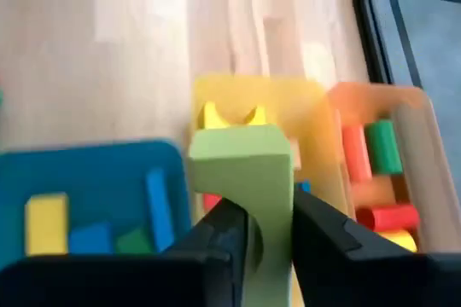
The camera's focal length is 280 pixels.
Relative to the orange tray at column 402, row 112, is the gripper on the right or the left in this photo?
left
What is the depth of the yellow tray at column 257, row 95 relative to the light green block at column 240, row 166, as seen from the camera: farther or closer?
farther
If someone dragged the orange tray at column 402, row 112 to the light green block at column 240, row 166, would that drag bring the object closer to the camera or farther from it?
closer
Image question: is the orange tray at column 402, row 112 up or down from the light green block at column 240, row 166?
up
